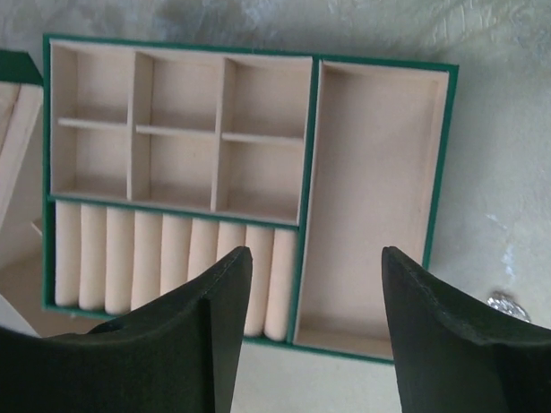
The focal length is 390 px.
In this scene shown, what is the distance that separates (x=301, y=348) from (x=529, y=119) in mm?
168

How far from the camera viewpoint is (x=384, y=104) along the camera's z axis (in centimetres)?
19.7

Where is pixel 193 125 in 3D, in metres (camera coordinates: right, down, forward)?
(-0.044, -0.044, 0.218)

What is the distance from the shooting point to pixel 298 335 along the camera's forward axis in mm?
211

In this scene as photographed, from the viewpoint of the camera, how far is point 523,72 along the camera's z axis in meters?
0.179

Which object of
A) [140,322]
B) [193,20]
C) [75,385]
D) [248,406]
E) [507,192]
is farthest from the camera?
[248,406]

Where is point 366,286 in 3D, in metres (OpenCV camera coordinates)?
(0.049, 0.043, 0.203)

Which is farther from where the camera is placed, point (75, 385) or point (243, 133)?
point (243, 133)

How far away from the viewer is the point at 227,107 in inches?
8.08

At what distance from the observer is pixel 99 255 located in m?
0.233

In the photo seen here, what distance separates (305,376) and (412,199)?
0.201m

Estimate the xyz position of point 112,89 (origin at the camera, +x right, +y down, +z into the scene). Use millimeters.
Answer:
(-89, -65, 227)

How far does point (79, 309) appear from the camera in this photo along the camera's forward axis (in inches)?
9.39

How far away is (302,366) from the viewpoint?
0.321m

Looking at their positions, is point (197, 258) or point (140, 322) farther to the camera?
point (197, 258)

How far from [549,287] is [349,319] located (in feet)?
0.388

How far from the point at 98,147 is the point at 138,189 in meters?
0.035

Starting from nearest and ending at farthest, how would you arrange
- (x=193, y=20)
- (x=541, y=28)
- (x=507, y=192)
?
(x=541, y=28)
(x=507, y=192)
(x=193, y=20)

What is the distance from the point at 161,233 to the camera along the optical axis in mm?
223

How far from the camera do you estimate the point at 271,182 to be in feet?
0.674

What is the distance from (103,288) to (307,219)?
12.7 centimetres

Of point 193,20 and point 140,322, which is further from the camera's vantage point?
point 193,20

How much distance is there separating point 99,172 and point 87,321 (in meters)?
0.230
